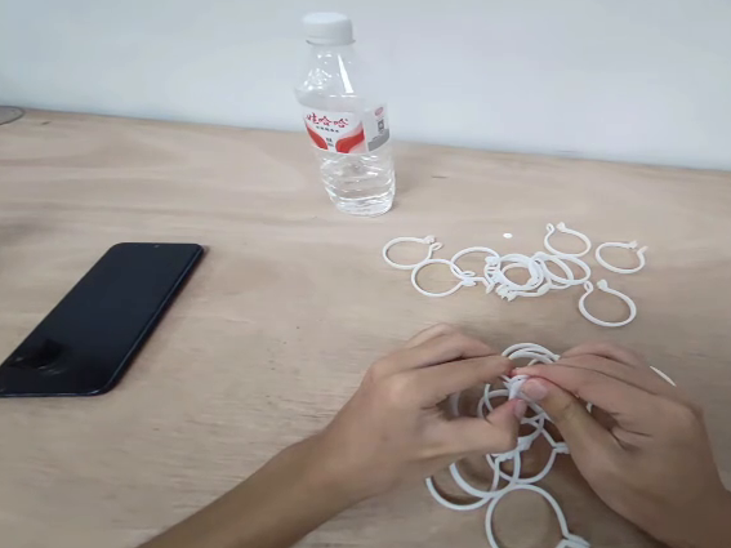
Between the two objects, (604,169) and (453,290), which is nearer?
(453,290)

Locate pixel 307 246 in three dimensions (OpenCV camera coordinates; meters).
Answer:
(-0.051, -0.038, 0.402)

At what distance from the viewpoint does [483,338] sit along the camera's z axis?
1.015ft

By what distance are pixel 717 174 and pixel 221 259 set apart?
2.030 feet

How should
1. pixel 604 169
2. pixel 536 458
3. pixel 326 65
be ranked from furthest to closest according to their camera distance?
pixel 604 169
pixel 326 65
pixel 536 458

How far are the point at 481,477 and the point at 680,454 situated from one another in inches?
4.70

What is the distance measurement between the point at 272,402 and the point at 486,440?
0.502ft

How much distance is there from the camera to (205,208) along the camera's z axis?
464mm

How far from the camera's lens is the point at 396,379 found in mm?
211

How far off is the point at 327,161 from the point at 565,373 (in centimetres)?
31.0

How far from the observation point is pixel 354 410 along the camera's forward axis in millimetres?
231

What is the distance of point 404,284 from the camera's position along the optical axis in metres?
0.35

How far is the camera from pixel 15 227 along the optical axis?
46.3 cm

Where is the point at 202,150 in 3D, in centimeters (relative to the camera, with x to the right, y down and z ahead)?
(-20.0, -21.0, 54.3)

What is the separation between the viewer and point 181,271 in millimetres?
382

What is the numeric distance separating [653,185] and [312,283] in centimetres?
42.3

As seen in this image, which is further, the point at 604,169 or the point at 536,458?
the point at 604,169

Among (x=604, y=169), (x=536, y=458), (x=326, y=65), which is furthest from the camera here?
(x=604, y=169)

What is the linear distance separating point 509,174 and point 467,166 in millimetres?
54

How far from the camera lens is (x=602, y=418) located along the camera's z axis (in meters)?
0.20

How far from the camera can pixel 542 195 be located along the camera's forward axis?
41.6 cm

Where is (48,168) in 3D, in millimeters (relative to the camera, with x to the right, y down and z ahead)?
(-350, -165, 532)
